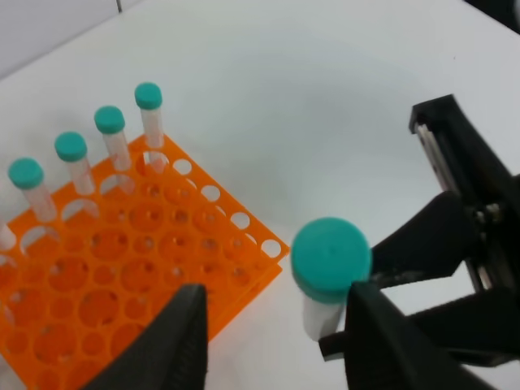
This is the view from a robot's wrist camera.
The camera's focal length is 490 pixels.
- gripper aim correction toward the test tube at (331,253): 1.3 centimeters to the right and 1.6 centimeters up.
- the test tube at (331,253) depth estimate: 12.2 centimeters.
